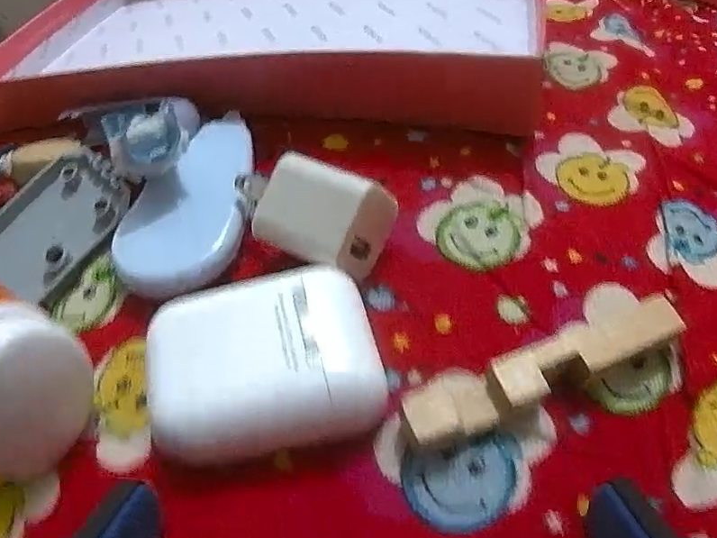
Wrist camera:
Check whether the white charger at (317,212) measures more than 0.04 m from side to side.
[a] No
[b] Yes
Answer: [a] No
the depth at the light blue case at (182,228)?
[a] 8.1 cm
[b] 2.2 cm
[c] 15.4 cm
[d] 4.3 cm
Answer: [c] 15.4 cm
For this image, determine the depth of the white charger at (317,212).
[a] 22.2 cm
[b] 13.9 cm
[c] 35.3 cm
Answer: [b] 13.9 cm
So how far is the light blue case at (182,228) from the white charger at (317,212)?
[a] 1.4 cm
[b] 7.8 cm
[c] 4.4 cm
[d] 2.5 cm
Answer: [c] 4.4 cm
